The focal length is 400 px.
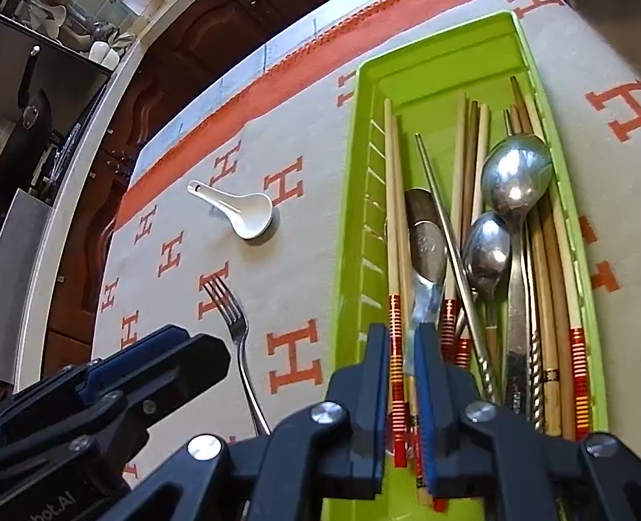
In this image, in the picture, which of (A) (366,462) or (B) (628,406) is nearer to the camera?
(A) (366,462)

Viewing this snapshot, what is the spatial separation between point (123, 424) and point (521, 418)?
0.108m

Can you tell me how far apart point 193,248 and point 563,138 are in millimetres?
345

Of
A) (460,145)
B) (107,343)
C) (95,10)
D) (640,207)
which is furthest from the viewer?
(95,10)

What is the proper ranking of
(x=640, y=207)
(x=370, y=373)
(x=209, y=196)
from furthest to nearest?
(x=209, y=196)
(x=640, y=207)
(x=370, y=373)

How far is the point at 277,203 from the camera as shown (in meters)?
0.332

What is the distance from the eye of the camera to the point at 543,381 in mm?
150

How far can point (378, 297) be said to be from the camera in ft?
0.697

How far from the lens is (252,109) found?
435 millimetres

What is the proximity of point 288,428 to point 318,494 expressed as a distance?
0.016 metres

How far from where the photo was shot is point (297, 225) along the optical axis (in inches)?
11.99

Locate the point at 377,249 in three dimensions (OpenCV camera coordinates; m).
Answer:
(0.032, -0.006, 0.222)

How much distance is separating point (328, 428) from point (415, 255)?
0.151 metres

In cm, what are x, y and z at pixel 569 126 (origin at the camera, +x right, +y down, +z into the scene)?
(14.4, -7.9, 19.0)

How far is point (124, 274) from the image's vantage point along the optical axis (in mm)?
501

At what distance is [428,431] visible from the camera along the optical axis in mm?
76

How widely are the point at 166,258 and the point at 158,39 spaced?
0.844 m

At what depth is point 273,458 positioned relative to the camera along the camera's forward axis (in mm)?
72

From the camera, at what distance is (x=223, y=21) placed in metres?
0.913

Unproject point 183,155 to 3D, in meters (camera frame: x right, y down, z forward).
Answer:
(-0.197, -0.141, 0.519)

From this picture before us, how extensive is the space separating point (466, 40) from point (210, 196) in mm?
260

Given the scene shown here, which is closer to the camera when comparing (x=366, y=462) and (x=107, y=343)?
(x=366, y=462)

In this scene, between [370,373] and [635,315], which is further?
[635,315]
